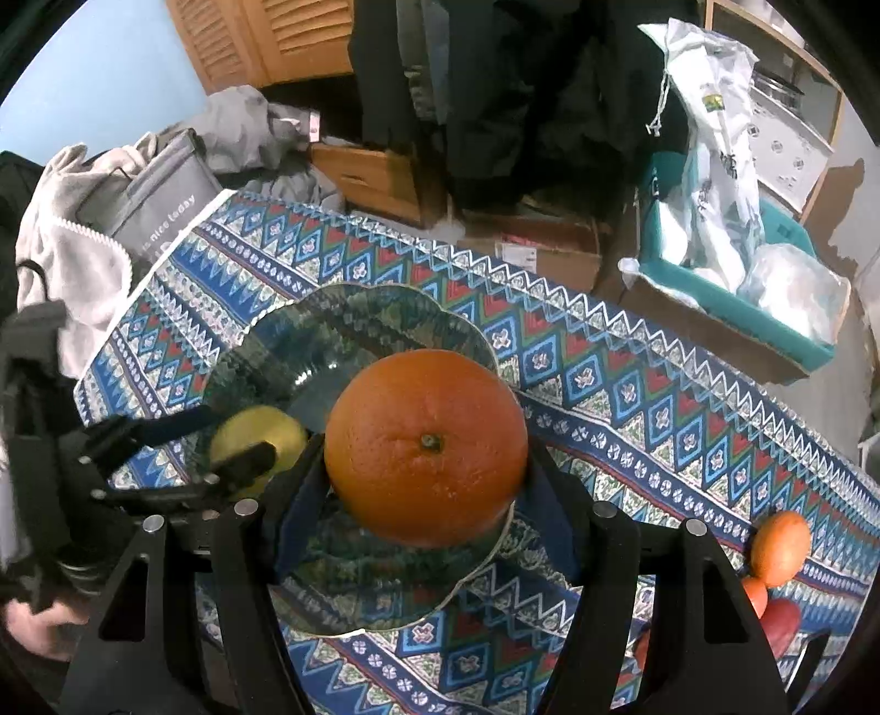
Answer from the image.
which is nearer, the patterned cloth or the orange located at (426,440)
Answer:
The orange
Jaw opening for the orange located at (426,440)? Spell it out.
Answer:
Two inches
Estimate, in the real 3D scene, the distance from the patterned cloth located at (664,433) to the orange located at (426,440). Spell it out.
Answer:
Eight inches
